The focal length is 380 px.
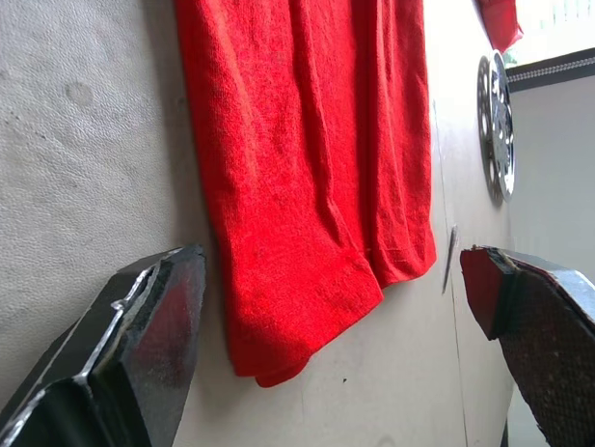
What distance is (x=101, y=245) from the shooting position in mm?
86

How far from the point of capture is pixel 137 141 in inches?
3.69

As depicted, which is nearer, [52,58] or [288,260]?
[52,58]

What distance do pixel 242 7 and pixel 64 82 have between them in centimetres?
5.8

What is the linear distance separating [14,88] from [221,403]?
0.090 meters

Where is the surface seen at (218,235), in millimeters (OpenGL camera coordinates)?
(-22, -3, -106)

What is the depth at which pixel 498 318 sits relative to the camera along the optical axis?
0.277 ft

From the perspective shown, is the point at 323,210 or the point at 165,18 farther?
the point at 323,210

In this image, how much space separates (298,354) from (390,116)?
0.511ft

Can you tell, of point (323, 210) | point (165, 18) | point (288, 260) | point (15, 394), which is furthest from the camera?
point (323, 210)

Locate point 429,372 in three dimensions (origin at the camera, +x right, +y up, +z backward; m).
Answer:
(0.092, -0.104, -0.263)

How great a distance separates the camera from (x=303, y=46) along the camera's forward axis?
135 mm

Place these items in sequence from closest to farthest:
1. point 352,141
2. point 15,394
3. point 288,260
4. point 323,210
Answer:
point 15,394 → point 288,260 → point 323,210 → point 352,141

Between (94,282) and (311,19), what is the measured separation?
121 mm

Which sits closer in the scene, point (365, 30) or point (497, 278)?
point (497, 278)

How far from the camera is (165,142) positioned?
99 mm

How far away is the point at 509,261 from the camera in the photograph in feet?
0.269

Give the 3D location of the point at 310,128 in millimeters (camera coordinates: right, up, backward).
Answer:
(5, 35, -138)

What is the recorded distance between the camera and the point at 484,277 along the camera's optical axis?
8.9 centimetres

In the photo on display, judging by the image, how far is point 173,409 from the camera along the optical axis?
2.92 inches

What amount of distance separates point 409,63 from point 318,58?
11.2 centimetres

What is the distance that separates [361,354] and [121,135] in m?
0.143

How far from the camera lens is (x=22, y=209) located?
0.244 feet
